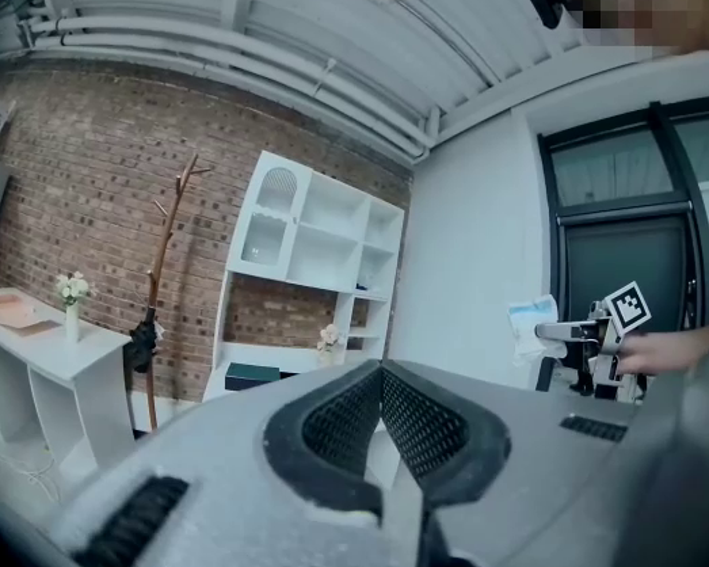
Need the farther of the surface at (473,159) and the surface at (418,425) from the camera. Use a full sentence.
From the camera's viewpoint, the farther of the surface at (473,159) and the surface at (418,425) is the surface at (473,159).
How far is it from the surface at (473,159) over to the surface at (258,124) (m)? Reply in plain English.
Straight-line distance, the surface at (473,159) to the surface at (258,124): 1.664 m.
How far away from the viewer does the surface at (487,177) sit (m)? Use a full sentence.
From the lens, the surface at (487,177) is about 1.162 m away.
